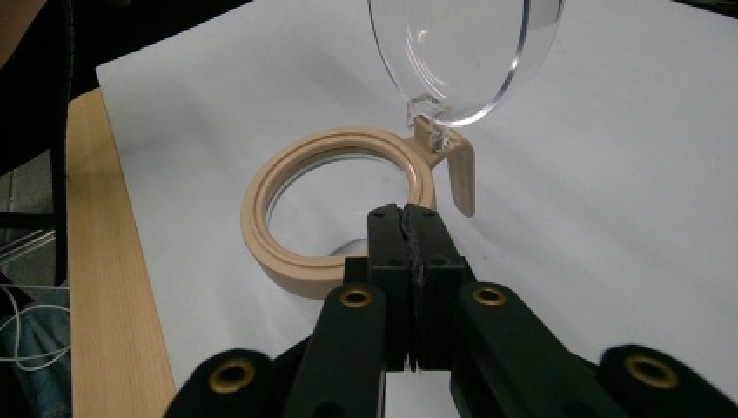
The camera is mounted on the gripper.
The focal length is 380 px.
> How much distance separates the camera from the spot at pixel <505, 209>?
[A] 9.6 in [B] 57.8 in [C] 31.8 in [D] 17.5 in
[A]
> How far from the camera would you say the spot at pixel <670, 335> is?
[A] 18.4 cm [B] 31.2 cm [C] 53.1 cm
[A]
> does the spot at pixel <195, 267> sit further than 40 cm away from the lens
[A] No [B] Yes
[A]
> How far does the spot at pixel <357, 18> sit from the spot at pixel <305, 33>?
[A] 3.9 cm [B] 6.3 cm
[B]
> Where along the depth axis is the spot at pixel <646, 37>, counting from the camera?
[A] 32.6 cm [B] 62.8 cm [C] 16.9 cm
[A]
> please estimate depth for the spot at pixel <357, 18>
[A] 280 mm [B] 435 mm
[B]
